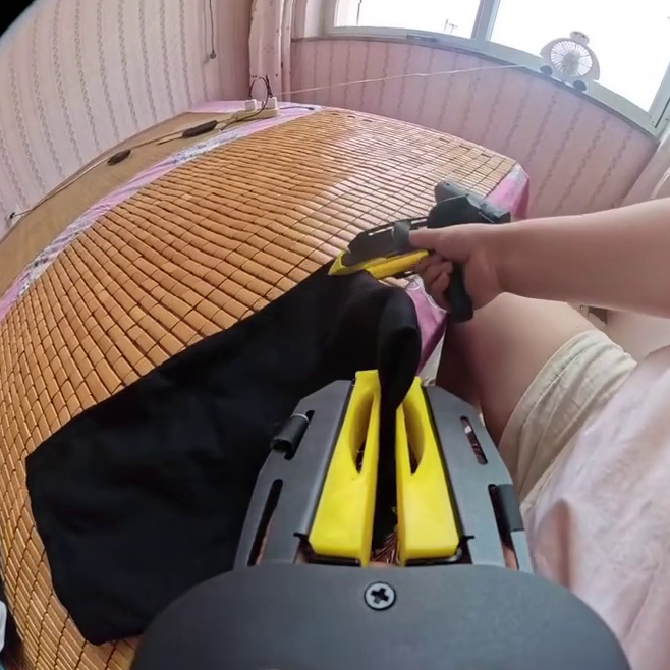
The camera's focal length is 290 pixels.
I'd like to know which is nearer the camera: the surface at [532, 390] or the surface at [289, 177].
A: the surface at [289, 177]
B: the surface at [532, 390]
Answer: B: the surface at [532, 390]
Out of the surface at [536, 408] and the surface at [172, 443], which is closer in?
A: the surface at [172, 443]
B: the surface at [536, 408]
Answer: B: the surface at [536, 408]
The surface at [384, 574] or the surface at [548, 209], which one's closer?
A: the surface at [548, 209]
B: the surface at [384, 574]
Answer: B: the surface at [384, 574]
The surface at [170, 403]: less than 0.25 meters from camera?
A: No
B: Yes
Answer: A: No
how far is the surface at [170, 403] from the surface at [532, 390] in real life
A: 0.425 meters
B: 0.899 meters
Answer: A: 0.425 meters
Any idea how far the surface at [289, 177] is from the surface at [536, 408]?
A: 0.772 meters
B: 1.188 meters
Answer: A: 0.772 meters
